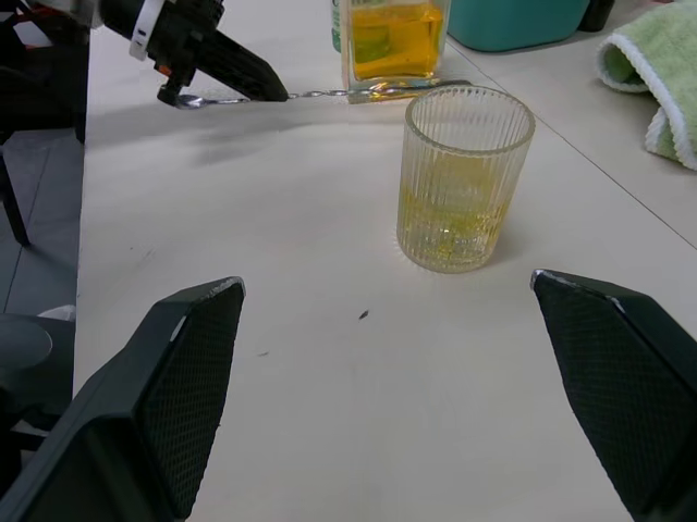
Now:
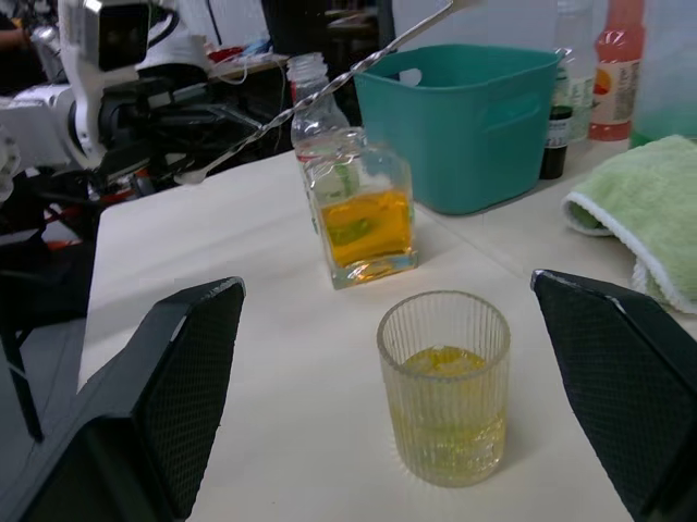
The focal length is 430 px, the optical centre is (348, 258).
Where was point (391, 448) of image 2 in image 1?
[391, 240]
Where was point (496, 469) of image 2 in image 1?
[485, 263]
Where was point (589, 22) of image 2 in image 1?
out of view
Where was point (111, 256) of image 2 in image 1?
[110, 42]
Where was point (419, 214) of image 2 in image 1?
[447, 45]
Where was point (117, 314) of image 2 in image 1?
[121, 99]
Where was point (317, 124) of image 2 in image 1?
out of view
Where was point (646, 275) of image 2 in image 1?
[663, 125]
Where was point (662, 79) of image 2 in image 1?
out of view
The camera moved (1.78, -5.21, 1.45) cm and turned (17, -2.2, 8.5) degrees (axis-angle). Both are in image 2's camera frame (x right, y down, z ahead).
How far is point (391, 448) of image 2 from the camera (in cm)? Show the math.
Match in image 1: (391, 240)
Lens distortion: small
With the camera's turn undone = (391, 240) rotated by (-17, 2.2, -8.5) degrees = (416, 362)
Parallax in y = 362 - 448 = -86 px
Pixels from centre = 362 - 258 = 104 px
Depth = (focal length · move down - pixels from centre · move ahead) / parallax = (430 · (-5.21) - 104 · 1.45) / (-86) = (-2240.3 - 150.8) / (-86) = -2391.1 / (-86) = 27.8 cm
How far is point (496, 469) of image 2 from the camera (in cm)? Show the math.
Match in image 1: (485, 263)
Lens distortion: small
With the camera's turn undone = (485, 263) rotated by (-17, 2.2, -8.5) degrees = (519, 372)
Parallax in y = 372 - 469 = -97 px
Pixels from centre = 372 - 258 = 114 px
Depth = (focal length · move down - pixels from centre · move ahead) / parallax = (430 · (-5.21) - 114 · 1.45) / (-97) = (-2240.3 - 165.3) / (-97) = -2405.6 / (-97) = 24.8 cm
